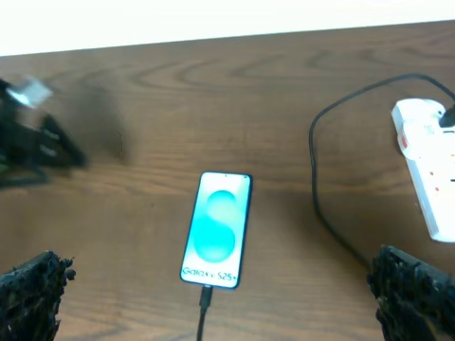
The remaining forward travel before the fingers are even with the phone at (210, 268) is 9.1 inches.
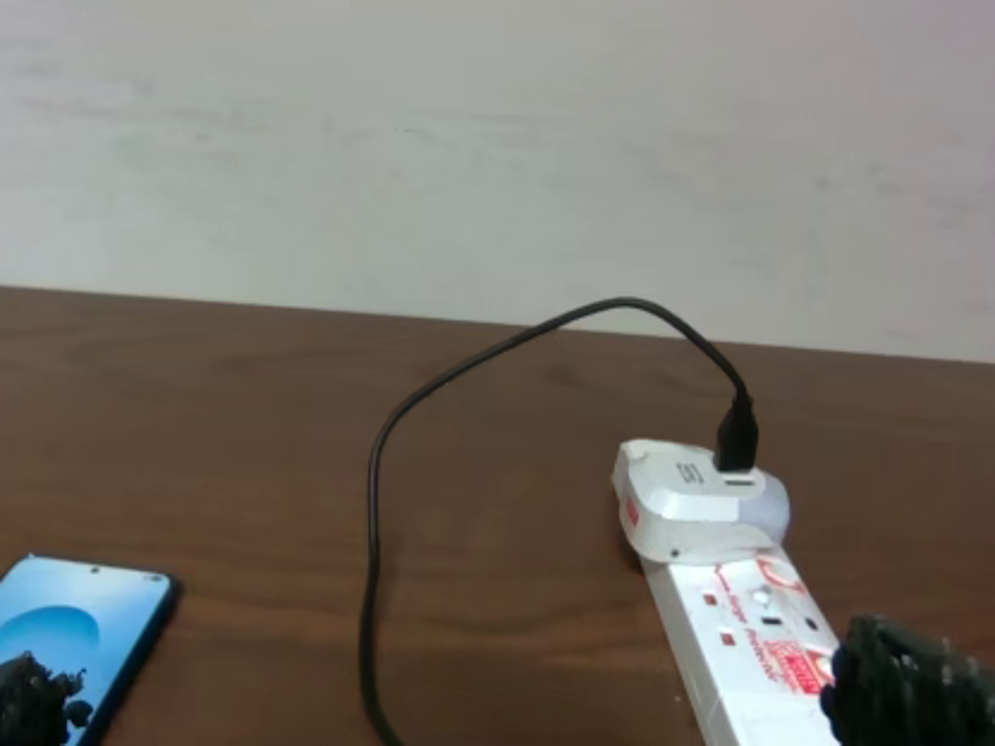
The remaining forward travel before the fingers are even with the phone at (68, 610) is 7.2 inches.
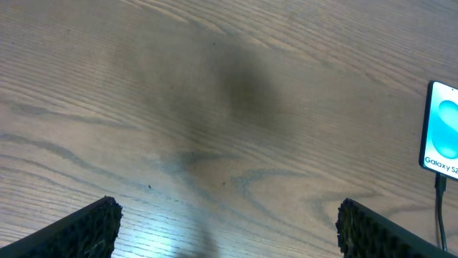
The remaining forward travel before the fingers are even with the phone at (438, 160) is 9.1 inches.
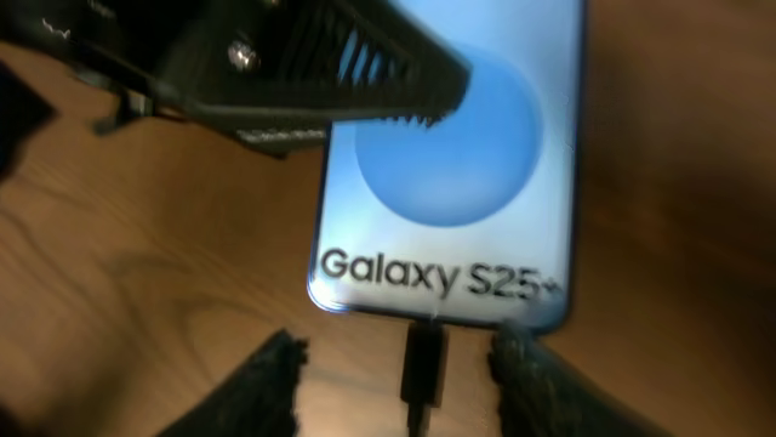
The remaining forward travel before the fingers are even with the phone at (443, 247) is 1.0 inches.
